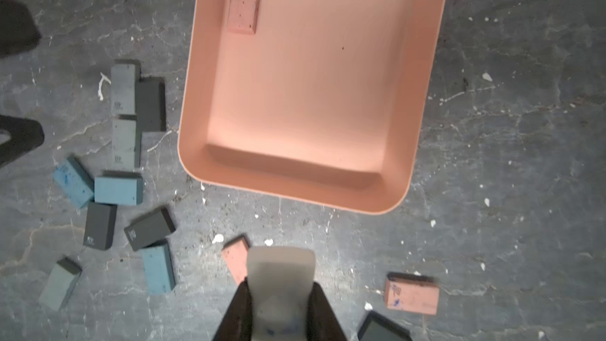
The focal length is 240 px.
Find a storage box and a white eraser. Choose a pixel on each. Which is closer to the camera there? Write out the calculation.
Storage box: pixel (315, 94), depth ≈ 22.2 cm
White eraser: pixel (281, 262), depth ≈ 8.6 cm
Compare the depths: 8.6 < 22.2
Answer: white eraser
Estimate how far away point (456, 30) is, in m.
0.212
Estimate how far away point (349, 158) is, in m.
0.223
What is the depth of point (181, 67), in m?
0.232
